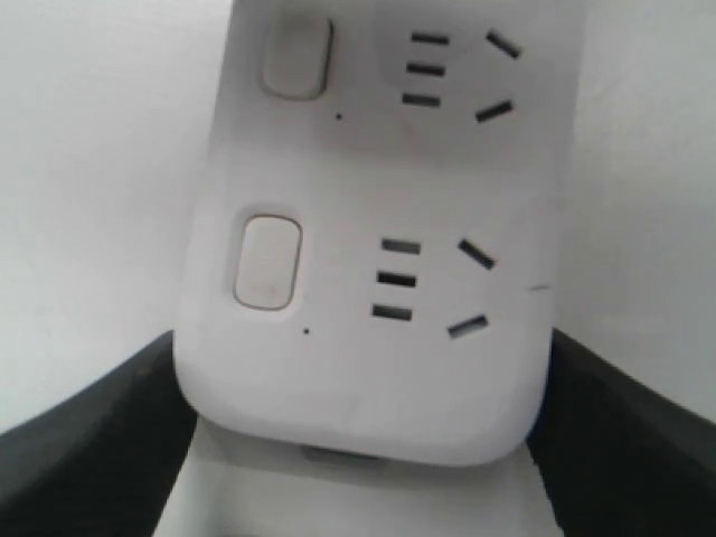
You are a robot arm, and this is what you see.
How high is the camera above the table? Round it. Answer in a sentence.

The lens's height over the table is 13 centimetres.

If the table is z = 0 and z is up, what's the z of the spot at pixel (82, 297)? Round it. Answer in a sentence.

Relative to the table, the height of the spot at pixel (82, 297) is 0 centimetres.

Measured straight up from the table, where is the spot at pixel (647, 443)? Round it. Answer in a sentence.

Measured up from the table, the spot at pixel (647, 443) is at 5 centimetres.

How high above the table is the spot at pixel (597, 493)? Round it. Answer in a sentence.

Relative to the table, the height of the spot at pixel (597, 493) is 3 centimetres.

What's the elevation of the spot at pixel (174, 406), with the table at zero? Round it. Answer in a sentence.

The spot at pixel (174, 406) is 2 centimetres above the table.

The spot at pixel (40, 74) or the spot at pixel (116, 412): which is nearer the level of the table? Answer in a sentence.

The one that's lower is the spot at pixel (40, 74).

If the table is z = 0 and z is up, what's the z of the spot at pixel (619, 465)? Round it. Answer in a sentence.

Measured up from the table, the spot at pixel (619, 465) is at 4 centimetres.

